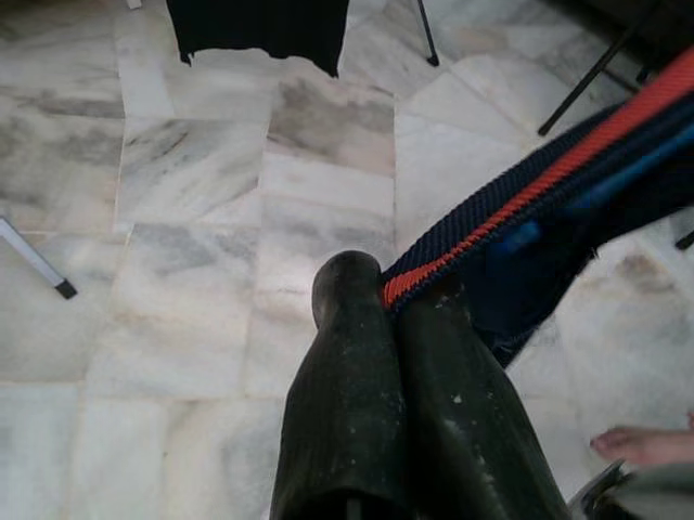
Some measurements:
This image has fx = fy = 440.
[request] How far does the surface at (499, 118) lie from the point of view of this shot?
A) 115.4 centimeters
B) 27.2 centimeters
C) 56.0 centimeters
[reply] A)
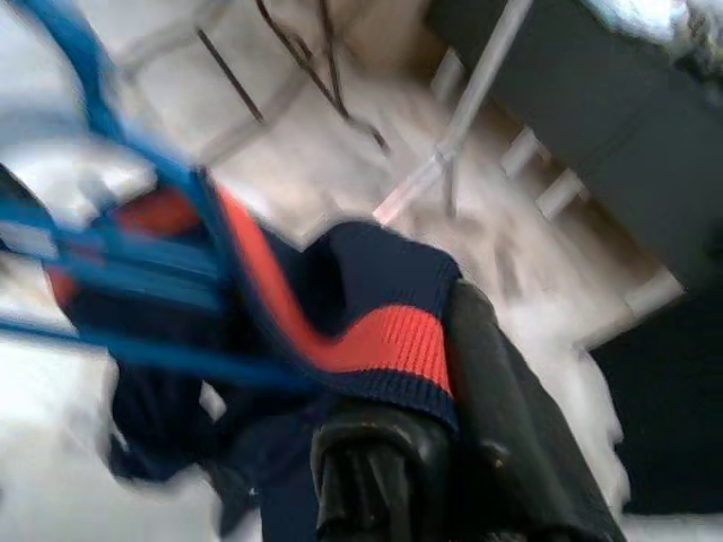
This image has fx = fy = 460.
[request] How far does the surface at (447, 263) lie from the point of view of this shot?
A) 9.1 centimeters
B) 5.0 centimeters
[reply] A)
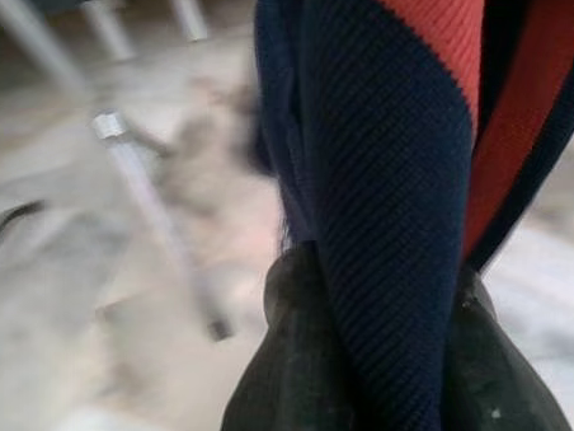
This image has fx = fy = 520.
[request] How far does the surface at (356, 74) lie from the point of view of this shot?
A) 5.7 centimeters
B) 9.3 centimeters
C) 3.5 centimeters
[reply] A)
